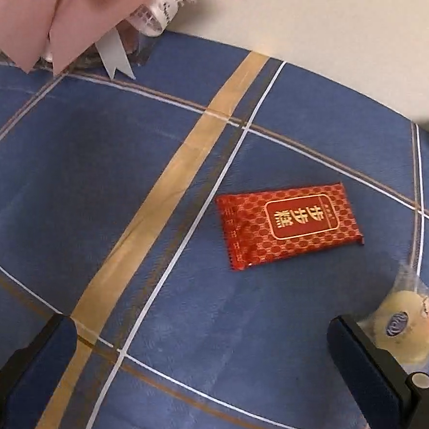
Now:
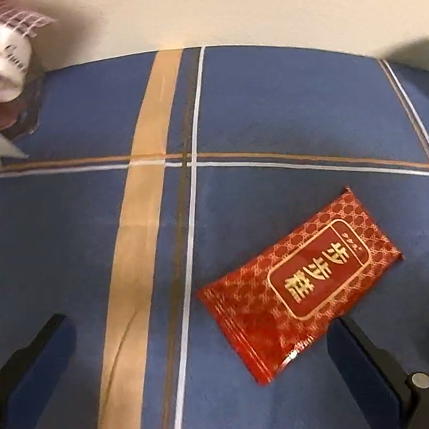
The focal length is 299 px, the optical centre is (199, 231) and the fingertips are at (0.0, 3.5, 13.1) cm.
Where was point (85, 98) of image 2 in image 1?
[188, 60]
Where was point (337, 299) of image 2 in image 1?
[305, 239]
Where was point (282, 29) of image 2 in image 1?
[345, 72]
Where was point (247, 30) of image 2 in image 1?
[320, 63]
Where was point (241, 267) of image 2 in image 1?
[251, 193]
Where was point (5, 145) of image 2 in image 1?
[125, 63]
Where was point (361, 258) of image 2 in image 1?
[331, 223]
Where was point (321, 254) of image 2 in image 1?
[305, 208]
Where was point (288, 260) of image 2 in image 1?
[282, 201]
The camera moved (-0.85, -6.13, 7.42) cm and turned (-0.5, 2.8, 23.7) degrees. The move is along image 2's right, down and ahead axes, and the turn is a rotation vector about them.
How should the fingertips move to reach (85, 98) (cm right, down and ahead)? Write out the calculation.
Same point in image 1: (188, 60)
Lens distortion: too large to triangulate
Depth ≈ 24.0 cm
Right of the camera ≈ -10.4 cm
Down from the camera ≈ -12.2 cm
Offset = (right, down, depth) - fingertips = (-10.4, -12.2, 24.0) - (0.0, 3.5, 13.1) = (-10.4, -15.7, 10.9) cm
Between the fingers? no
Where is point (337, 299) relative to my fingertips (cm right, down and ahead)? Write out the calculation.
Same point in image 1: (305, 239)
Lens distortion: too large to triangulate
Depth ≈ 14.0 cm
Right of the camera ≈ 7.1 cm
Down from the camera ≈ 3.5 cm
Offset = (right, down, depth) - fingertips = (7.1, 3.5, 14.0) - (0.0, 3.5, 13.1) = (7.1, 0.0, 0.9) cm
Between the fingers? no
